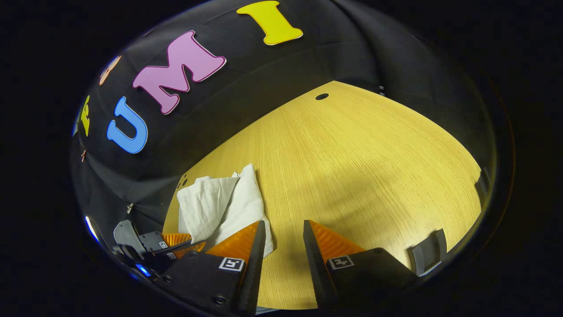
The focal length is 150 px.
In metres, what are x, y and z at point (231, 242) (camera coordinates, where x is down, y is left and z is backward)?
(0.079, 0.042, -0.094)

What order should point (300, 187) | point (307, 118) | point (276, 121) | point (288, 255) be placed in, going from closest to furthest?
point (288, 255) < point (300, 187) < point (307, 118) < point (276, 121)

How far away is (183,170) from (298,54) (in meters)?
0.973

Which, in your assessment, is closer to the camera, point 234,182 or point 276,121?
point 234,182

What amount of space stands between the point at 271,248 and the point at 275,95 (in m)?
0.636

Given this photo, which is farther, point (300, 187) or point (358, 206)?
point (300, 187)

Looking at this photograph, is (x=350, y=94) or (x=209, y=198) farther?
(x=350, y=94)

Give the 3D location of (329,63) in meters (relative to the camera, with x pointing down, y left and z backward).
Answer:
(-0.495, -0.218, -0.488)

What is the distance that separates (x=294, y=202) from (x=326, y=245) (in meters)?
0.167

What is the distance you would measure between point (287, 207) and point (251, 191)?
101mm

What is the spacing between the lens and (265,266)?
181 millimetres

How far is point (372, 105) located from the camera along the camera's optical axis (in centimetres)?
31.7

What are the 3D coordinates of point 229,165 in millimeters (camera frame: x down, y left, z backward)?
(30, 195, -509)

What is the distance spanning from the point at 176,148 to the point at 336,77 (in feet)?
3.083

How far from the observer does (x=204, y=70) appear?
15.33 inches

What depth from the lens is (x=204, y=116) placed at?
556mm

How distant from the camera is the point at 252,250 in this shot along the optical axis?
0.279 ft

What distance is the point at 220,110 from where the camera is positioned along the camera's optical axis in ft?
1.861

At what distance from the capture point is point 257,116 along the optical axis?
0.656 m

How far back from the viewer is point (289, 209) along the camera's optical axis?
248 mm

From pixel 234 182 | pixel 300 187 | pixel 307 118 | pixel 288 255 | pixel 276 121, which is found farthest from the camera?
pixel 276 121

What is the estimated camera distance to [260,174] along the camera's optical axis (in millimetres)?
372

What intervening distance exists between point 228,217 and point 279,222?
135mm
